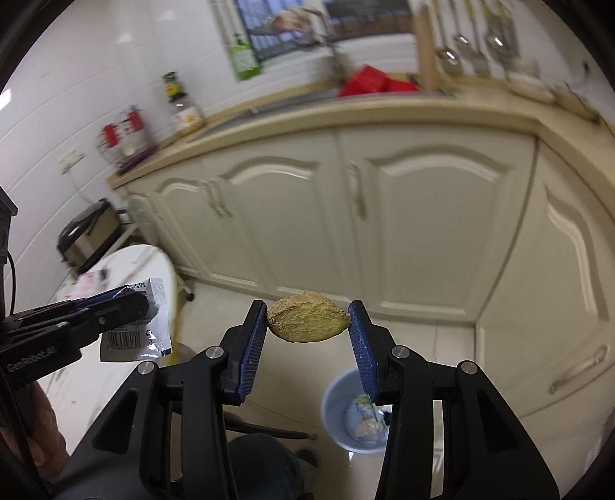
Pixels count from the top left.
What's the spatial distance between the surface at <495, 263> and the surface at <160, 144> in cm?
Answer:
Approx. 159.4 cm
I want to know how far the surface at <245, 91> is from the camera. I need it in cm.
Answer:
Approx. 97.0 cm
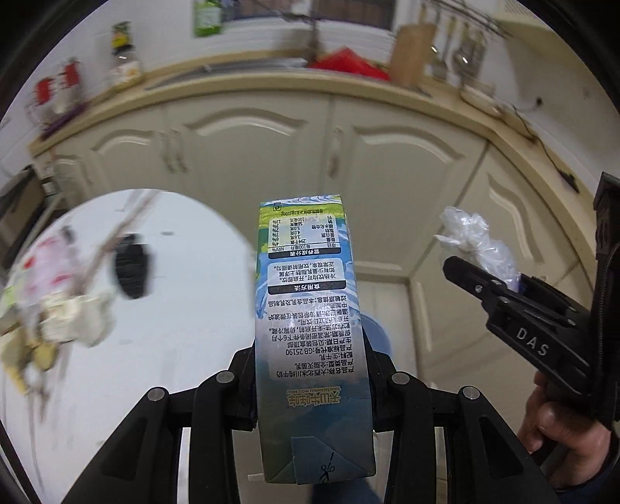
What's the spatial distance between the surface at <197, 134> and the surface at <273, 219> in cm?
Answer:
Approx. 63.4 cm
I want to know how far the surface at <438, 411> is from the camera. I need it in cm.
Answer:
Approx. 6.3 cm
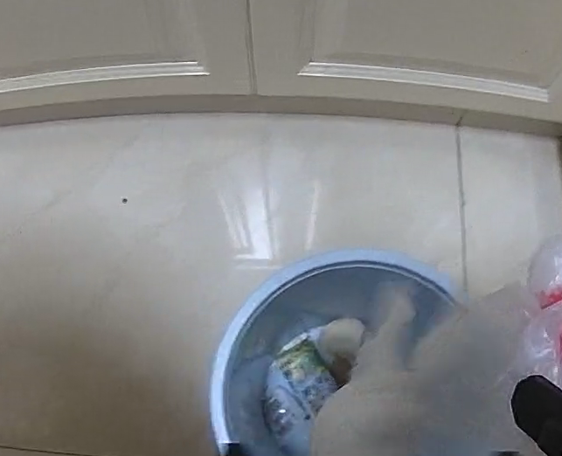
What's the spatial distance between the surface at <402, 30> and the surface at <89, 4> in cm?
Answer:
Approx. 28.9 cm
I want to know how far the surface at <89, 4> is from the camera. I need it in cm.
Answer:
Approx. 45.5 cm
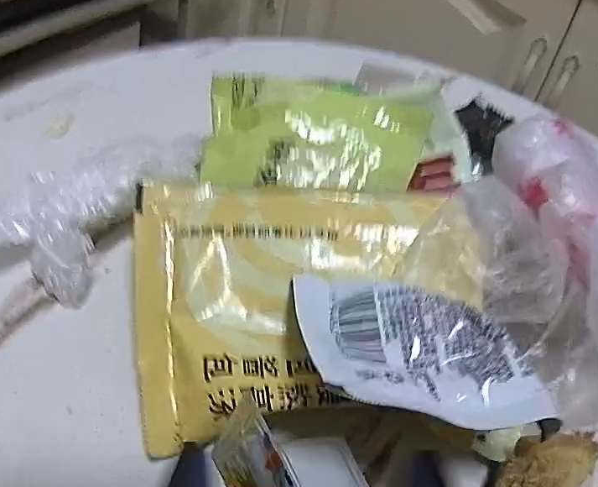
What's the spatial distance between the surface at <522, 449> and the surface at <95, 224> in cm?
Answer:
Approx. 15.6 cm
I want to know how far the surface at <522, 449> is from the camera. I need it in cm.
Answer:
Approx. 13.2 cm
